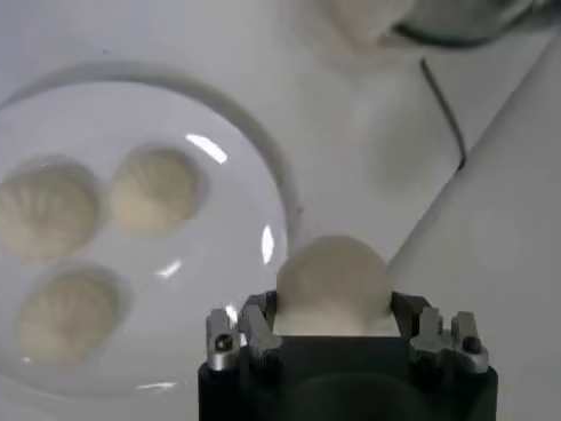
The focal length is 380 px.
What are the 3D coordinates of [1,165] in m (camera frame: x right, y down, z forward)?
(-0.244, -0.040, 0.353)

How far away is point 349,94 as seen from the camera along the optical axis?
1.454 feet

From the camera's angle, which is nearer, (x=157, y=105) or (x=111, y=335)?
(x=157, y=105)

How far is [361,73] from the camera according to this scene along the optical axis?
17.42 inches

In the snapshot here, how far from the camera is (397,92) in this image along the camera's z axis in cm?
46.0

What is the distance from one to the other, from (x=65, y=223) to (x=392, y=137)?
1.214ft

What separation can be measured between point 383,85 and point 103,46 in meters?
0.305

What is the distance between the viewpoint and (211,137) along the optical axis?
39.0cm

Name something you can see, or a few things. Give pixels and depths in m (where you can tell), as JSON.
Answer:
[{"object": "plate", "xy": [205, 257], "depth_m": 0.427}, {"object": "held baozi", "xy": [333, 283]}]

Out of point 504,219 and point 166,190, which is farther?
point 504,219

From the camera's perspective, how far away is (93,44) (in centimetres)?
36.4

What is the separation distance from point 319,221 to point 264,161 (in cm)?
11.0

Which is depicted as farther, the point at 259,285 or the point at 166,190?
the point at 259,285

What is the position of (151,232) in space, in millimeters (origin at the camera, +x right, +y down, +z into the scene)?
(-134, 23, 406)

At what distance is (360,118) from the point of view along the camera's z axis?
0.453 m

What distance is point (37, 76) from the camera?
1.170 ft

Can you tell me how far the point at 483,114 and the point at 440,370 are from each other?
473 millimetres

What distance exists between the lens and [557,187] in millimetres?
460
